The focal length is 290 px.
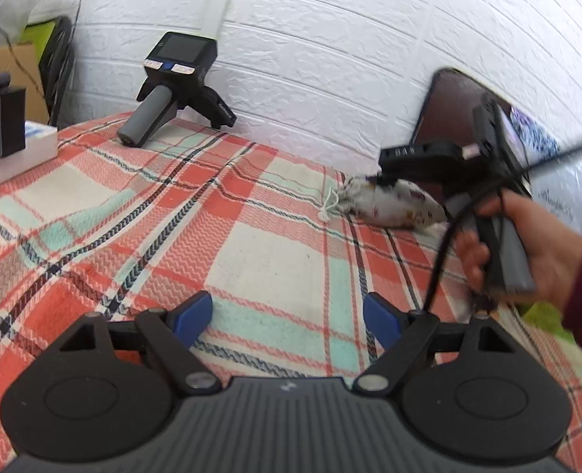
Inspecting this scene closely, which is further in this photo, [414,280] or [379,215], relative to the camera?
[379,215]

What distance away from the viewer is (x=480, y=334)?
0.251ft

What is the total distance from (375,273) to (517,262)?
0.391ft

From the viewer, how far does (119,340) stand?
83mm

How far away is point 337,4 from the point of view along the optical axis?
1.167 feet

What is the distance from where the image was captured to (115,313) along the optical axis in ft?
0.411

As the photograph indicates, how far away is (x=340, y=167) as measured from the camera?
49.3 centimetres

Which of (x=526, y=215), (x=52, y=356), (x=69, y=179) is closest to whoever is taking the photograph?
(x=52, y=356)

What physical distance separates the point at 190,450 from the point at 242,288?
136 mm

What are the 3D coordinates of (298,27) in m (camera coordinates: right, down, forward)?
(0.014, -0.333, 0.383)

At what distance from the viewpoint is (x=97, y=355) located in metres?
0.061

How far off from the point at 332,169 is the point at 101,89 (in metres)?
0.480

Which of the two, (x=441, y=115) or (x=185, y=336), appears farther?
(x=441, y=115)

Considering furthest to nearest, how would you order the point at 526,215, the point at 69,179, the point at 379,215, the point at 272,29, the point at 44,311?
the point at 272,29 > the point at 379,215 > the point at 69,179 > the point at 526,215 > the point at 44,311

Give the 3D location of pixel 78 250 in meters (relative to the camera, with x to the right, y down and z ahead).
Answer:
(-0.133, 0.009, 0.148)

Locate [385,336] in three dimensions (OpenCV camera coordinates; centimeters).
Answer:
(4.0, 4.3, 11.5)

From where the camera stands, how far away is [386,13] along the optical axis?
1.162 ft

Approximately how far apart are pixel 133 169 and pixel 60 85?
37.3 centimetres

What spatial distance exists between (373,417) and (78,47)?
0.714 metres

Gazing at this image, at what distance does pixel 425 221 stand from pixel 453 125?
8.87 inches

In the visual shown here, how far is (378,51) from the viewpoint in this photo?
0.390m

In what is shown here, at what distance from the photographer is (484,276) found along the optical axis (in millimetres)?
171

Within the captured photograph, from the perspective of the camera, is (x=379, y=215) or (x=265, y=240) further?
(x=379, y=215)
